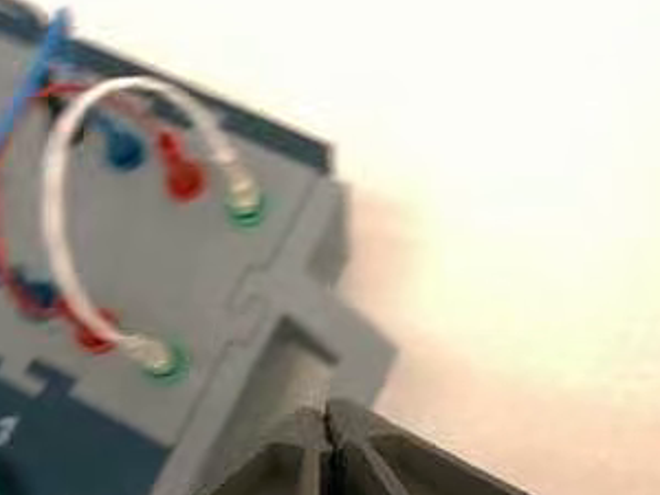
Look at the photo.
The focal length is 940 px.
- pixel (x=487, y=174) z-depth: 39 centimeters
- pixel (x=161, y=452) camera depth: 28 centimeters
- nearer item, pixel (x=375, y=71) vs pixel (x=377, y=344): pixel (x=377, y=344)
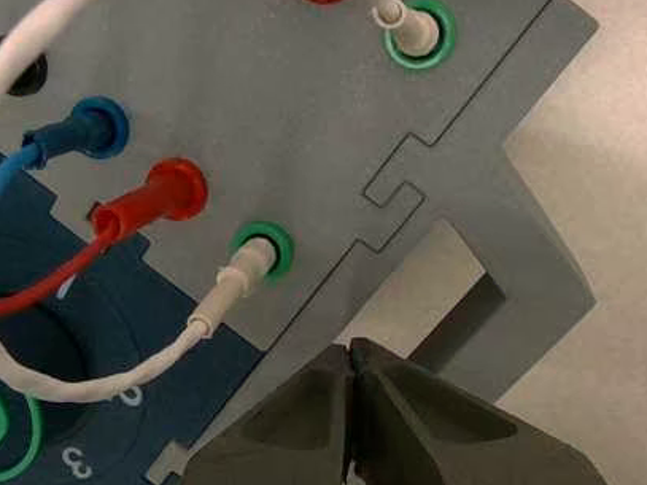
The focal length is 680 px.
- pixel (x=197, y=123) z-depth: 14 centimeters
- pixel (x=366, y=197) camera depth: 14 centimeters
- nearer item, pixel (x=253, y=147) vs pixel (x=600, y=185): pixel (x=253, y=147)
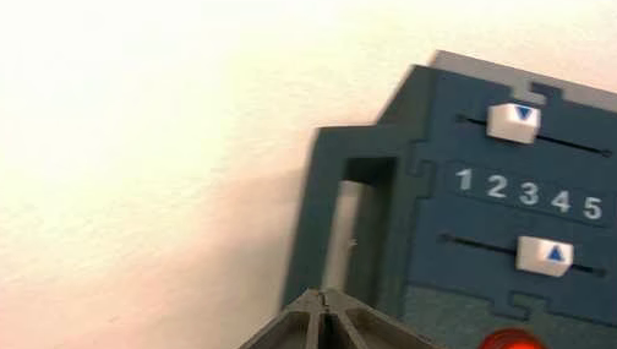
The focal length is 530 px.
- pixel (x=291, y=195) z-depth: 31 centimeters
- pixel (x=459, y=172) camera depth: 23 centimeters
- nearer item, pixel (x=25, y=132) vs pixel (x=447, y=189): pixel (x=447, y=189)
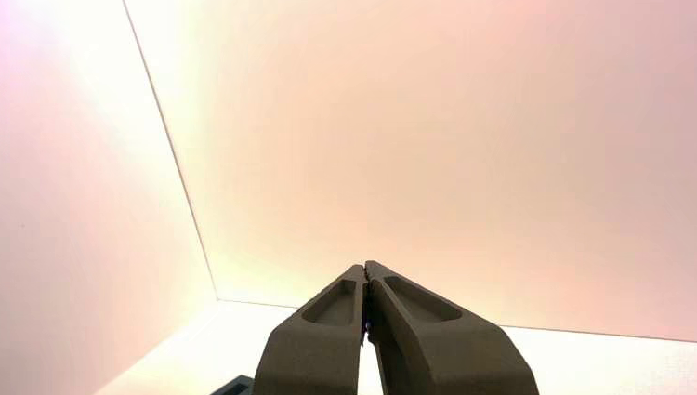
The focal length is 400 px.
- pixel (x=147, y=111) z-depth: 88 centimeters
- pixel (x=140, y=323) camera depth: 82 centimeters
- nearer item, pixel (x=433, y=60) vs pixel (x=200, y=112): pixel (x=433, y=60)
